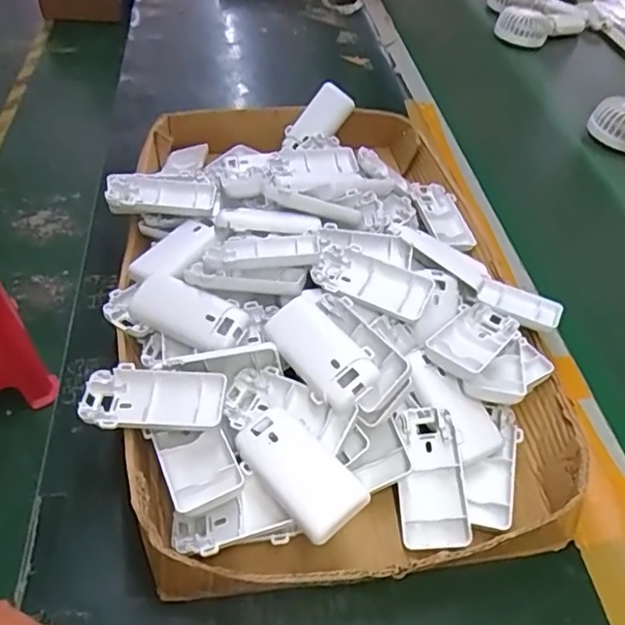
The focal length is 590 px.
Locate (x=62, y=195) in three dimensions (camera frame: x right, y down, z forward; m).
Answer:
(-0.694, -0.324, 1.634)

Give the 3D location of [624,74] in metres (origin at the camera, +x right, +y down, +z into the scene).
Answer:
(0.602, -0.460, 1.137)

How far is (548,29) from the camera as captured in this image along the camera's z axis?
102.2 centimetres

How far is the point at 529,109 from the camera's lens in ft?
3.93

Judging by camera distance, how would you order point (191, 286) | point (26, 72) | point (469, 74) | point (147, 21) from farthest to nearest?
point (26, 72)
point (469, 74)
point (147, 21)
point (191, 286)

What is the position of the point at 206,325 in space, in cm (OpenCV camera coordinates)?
(-8.1, 1.0, 44.9)

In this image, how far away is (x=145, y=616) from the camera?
361 millimetres

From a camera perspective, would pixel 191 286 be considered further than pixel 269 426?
Yes

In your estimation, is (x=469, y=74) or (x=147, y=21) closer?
(x=147, y=21)

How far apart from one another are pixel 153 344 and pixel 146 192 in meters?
0.16

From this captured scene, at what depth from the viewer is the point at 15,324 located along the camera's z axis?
113.9 centimetres

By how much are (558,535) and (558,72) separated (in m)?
1.01

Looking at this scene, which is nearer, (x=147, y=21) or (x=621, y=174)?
(x=621, y=174)

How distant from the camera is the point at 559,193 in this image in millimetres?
897

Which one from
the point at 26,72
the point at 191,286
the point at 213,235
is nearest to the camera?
the point at 191,286

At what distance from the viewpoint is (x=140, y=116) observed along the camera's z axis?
0.80 metres

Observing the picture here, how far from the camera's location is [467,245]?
1.959 ft

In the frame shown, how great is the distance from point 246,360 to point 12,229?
4.649ft

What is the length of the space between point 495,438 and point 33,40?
7.406 ft

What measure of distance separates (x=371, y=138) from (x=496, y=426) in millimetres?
410

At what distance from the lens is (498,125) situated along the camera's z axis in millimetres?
1219

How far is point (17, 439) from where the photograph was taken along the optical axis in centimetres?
117.2

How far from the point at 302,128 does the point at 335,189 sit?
183 millimetres
